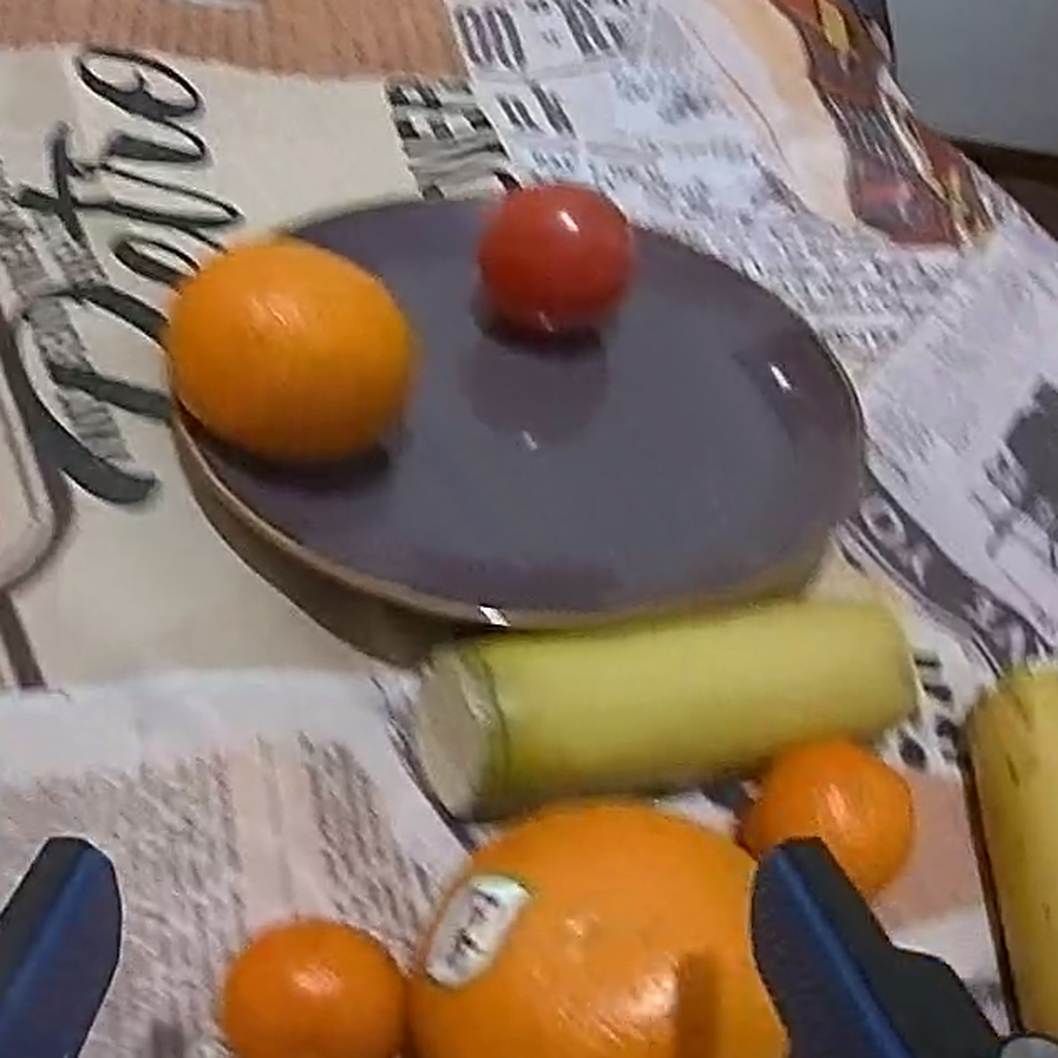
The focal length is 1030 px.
First claim: the red tomato at 553,256 is closer to the camera than the orange at 590,1011. Second claim: the orange at 590,1011 is closer to the camera than the red tomato at 553,256. Which should be rejected, the second claim or the first claim? Format: JSON
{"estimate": "the first claim"}

Towing the orange at 590,1011 and the red tomato at 553,256 away from the lens together, is the red tomato at 553,256 the trailing one? Format: JSON
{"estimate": "no"}

